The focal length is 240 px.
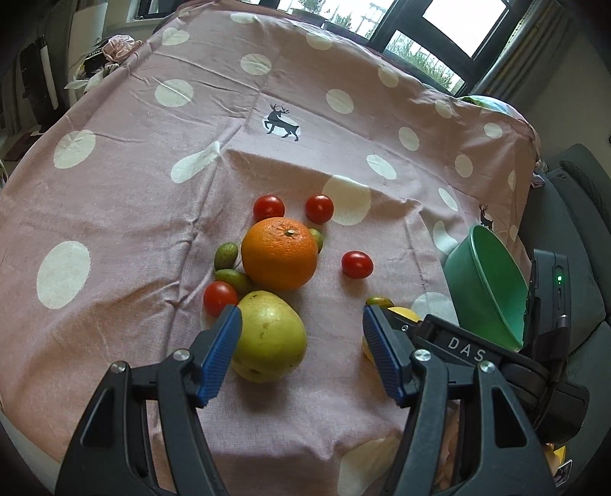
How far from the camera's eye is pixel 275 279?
17.0 cm

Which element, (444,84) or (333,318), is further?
(444,84)

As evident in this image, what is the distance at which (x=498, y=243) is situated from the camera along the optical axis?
11.36 inches

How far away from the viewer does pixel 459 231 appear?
393mm

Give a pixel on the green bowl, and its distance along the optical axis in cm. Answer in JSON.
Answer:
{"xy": [483, 290], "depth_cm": 19.2}

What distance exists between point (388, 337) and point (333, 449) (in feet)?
0.307

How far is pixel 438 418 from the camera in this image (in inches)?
1.70

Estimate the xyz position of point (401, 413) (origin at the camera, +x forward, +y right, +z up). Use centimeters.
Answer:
(15.1, 8.0, -13.8)

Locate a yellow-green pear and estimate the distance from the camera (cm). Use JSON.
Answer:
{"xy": [269, 336], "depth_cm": 11.9}

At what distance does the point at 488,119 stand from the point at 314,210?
2.340ft

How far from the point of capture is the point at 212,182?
0.204 meters

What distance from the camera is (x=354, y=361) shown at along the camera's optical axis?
7.18 inches

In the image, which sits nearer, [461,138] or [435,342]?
[435,342]

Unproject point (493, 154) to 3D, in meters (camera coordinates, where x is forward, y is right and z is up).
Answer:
(0.483, 0.554, 0.282)

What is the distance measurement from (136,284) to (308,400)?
0.145 m

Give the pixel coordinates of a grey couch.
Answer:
[573, 214]

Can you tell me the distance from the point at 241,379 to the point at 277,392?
0.089 feet

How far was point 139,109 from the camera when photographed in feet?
0.752

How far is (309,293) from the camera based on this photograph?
0.682ft

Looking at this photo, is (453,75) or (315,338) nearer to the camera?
(315,338)
